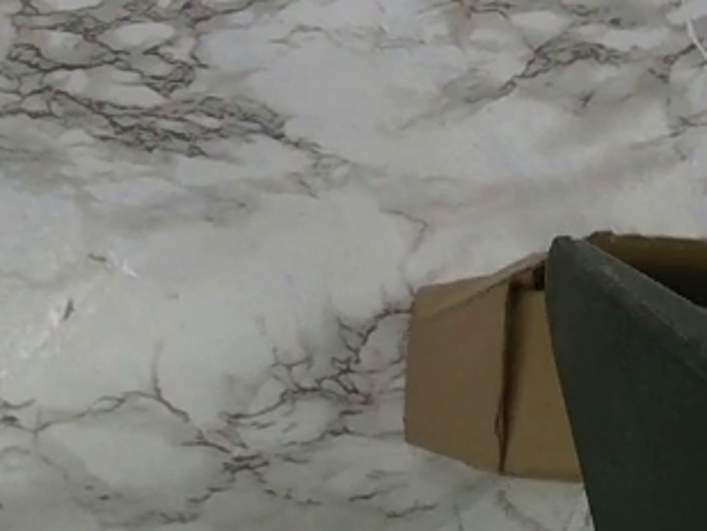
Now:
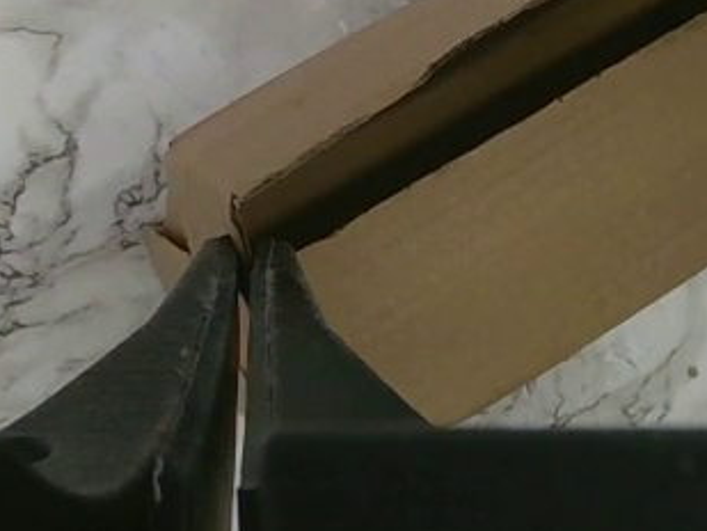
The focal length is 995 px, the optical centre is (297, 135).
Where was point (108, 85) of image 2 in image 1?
[451, 269]
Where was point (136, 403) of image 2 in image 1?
on the gripper
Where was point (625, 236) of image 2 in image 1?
out of view
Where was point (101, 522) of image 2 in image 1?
on the gripper
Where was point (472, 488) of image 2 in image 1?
on the gripper
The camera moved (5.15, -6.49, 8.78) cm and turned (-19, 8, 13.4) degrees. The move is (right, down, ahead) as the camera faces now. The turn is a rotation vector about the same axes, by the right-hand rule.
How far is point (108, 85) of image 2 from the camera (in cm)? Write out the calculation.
Same point in image 1: (451, 269)
Lens distortion: small
Corrected for the turn = (451, 269) rotated by (19, -8, -13.4) degrees = (300, -85)
Shift in x = 300 - 108 = 192 px
Pixels from centre = 300 - 297 = 3 px
Depth = (focal length * move right - pixels from centre * move ahead) / shift = (995 * 5.15 - 3 * 8.78) / 192 = (5124.25 - 26.34) / 192 = 5097.91 / 192 = 26.6 cm
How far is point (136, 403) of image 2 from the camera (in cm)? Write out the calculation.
Same point in image 1: it moves with the camera, so can't triangulate
Depth by eye ~ 8.5 cm
